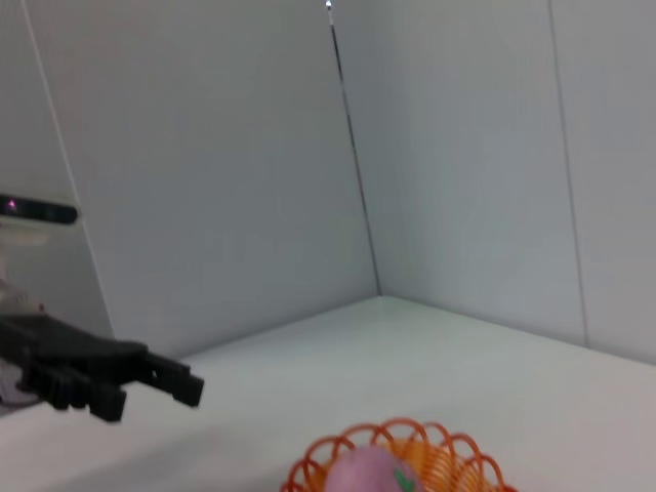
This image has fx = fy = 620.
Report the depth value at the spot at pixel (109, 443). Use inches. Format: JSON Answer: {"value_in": 24.2}
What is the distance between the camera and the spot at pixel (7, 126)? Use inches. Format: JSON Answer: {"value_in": 30.2}
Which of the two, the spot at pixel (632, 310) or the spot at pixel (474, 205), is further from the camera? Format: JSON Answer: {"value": "spot at pixel (474, 205)"}
